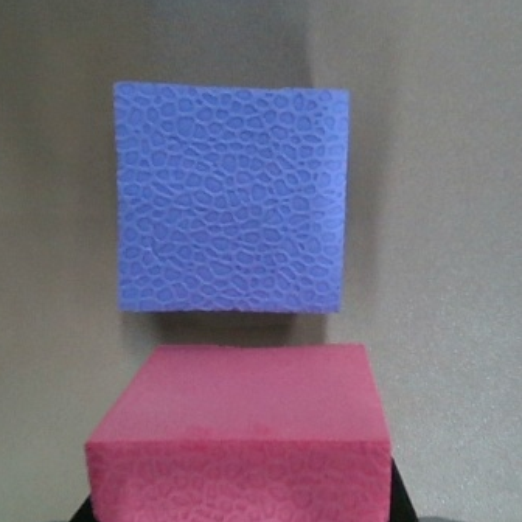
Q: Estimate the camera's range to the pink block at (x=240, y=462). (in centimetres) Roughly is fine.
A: 11
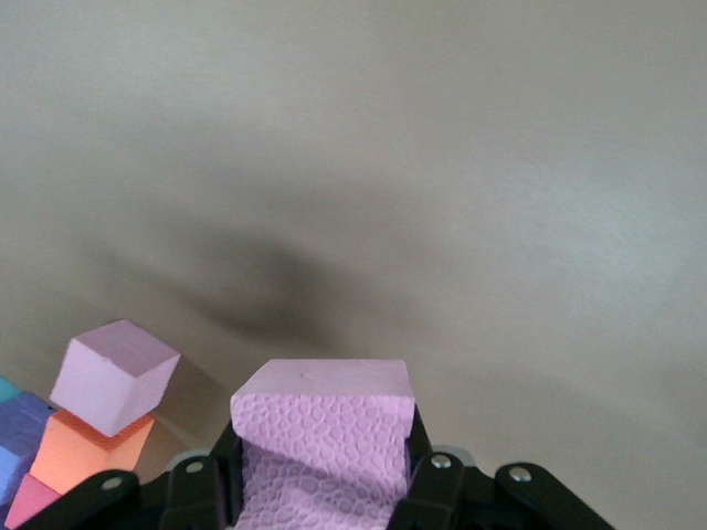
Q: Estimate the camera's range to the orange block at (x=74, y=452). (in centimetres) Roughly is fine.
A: 34
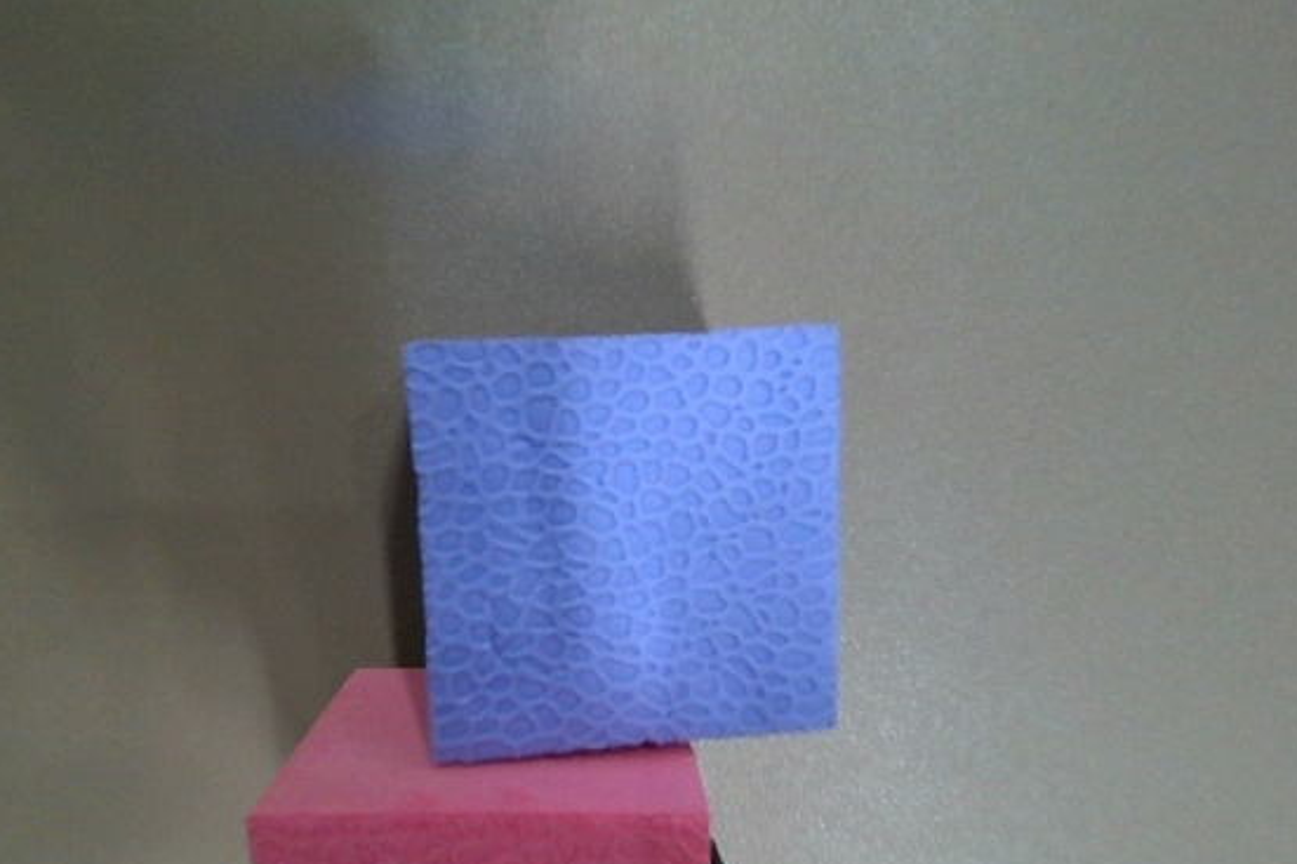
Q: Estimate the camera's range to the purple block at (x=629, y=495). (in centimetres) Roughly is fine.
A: 12
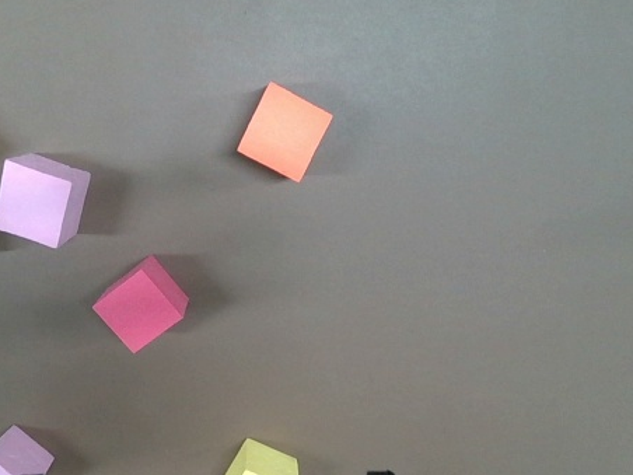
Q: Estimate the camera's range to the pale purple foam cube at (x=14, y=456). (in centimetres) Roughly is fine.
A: 57
